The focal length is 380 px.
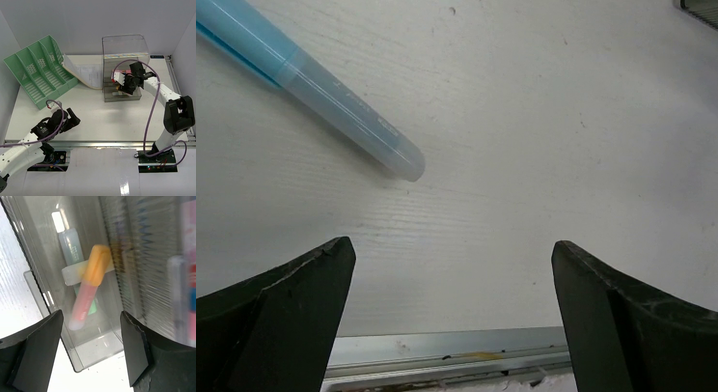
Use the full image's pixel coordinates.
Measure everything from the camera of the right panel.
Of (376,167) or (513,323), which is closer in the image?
(376,167)

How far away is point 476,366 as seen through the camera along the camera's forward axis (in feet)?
0.909

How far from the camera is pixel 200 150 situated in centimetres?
16.4

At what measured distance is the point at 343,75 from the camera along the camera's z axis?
0.185 metres

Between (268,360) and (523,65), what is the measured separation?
204mm

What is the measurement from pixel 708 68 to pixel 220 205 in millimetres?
370

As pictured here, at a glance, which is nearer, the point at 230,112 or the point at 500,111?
the point at 230,112

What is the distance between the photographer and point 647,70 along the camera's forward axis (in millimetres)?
283

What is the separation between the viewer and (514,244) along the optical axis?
0.259m

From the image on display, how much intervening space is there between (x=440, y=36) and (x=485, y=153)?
0.071 meters

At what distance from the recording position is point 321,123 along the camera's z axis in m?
0.185

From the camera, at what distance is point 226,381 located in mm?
72

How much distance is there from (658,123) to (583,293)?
0.248 meters

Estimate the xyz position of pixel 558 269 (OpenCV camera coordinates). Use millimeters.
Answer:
(37, 27, 138)

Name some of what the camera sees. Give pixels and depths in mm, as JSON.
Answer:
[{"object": "pale blue highlighter", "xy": [298, 71], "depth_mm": 159}, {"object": "metal rail", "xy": [452, 360], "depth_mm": 265}]

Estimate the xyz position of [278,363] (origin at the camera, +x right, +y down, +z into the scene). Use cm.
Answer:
(-4.4, 4.1, 9.2)

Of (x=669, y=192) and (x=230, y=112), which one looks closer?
(x=230, y=112)

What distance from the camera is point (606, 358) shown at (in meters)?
0.090
